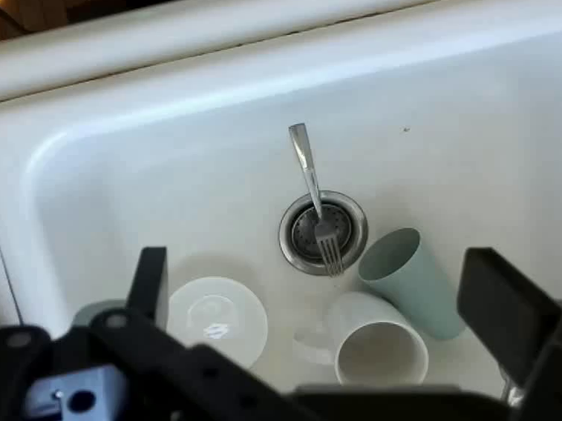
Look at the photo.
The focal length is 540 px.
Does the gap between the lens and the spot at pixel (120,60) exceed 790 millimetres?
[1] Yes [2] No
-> 2
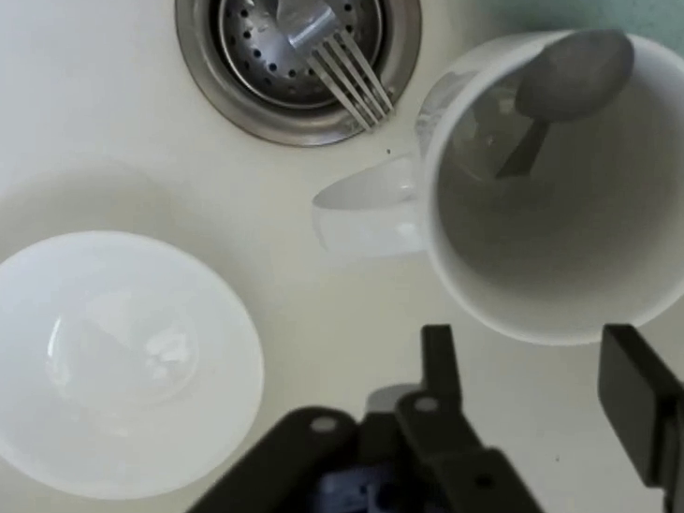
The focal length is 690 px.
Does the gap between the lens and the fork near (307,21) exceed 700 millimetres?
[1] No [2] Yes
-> 1
